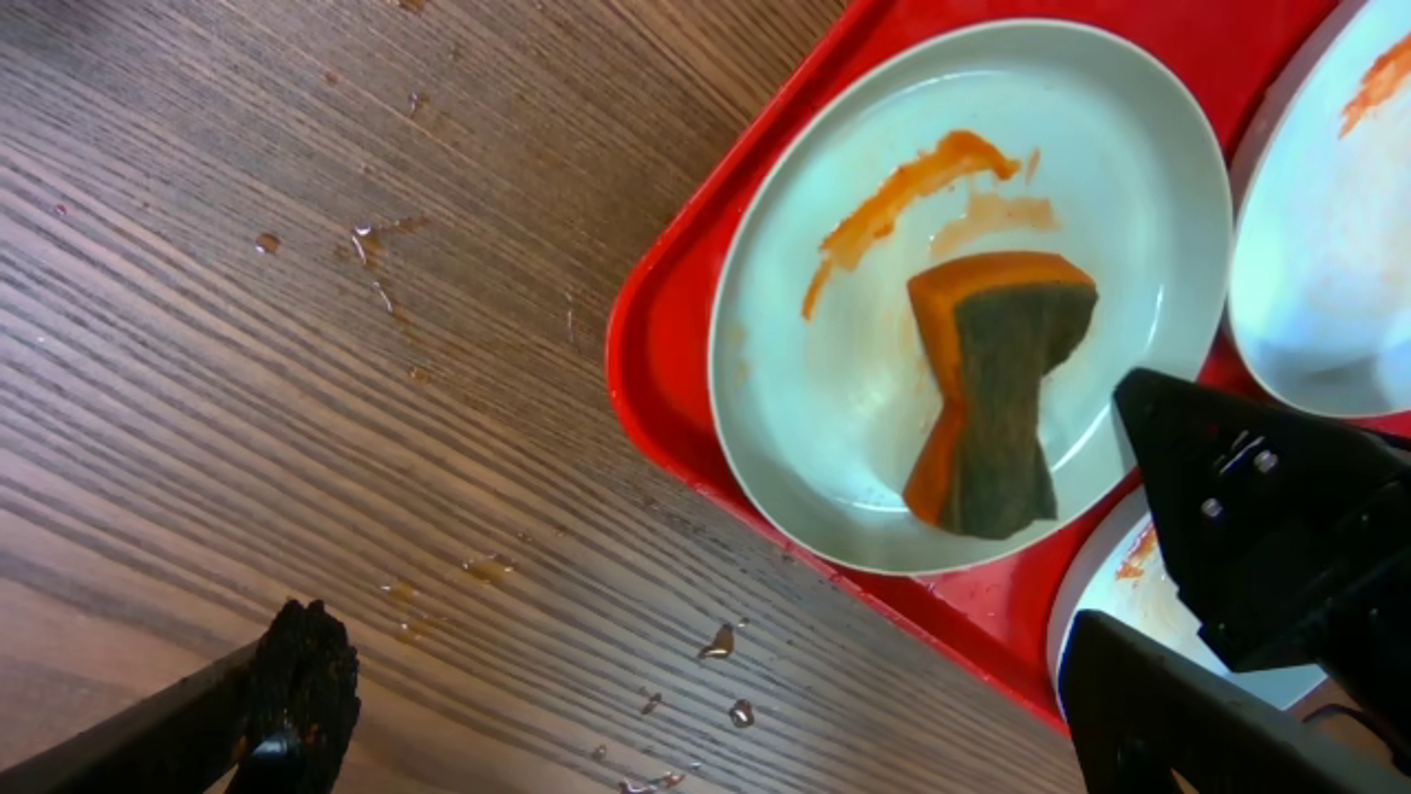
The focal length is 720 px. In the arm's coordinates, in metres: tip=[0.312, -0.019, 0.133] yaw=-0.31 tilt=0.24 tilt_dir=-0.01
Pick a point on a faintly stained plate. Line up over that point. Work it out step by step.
Faintly stained plate: pixel (825, 398)
Going straight down, the gripper lands at: (602, 339)
Offset right in the image: about 0.074 m
Offset up in the image: about -0.026 m
Image right, in the arm's axes = (cos(yaw), sin(yaw)) = (cos(-0.31), sin(-0.31)) = (0.952, -0.305)
Image up, in the arm's axes = (-sin(yaw), cos(yaw)) = (0.305, 0.952)
Move = offset right * image right + offset up * image up = 0.074 * (0.952, -0.305) + (-0.026) * (0.305, 0.952) = (0.063, -0.047) m
Goal = tip + move = (0.312, -0.019) + (0.063, -0.047) = (0.375, -0.066) m
Length of the move = sqrt(0.063^2 + (-0.047)^2) = 0.079 m
Lined up to begin with (within 0.02 m)? 0.079 >= 0.02, so no
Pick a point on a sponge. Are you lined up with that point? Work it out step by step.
Sponge: pixel (1002, 305)
Going straight down, the gripper lands at: (602, 339)
Offset right in the image: about 0.116 m
Offset up in the image: about 0.013 m
Image right, in the arm's axes = (cos(yaw), sin(yaw)) = (cos(-0.31), sin(-0.31)) = (0.952, -0.305)
Image up, in the arm's axes = (-sin(yaw), cos(yaw)) = (0.305, 0.952)
Move = offset right * image right + offset up * image up = 0.116 * (0.952, -0.305) + 0.013 * (0.305, 0.952) = (0.114, -0.023) m
Goal = tip + move = (0.312, -0.019) + (0.114, -0.023) = (0.426, -0.042) m
Length of the move = sqrt(0.114^2 + (-0.023)^2) = 0.116 m
Lined up (within 0.02 m)? 0.116 >= 0.02, so no
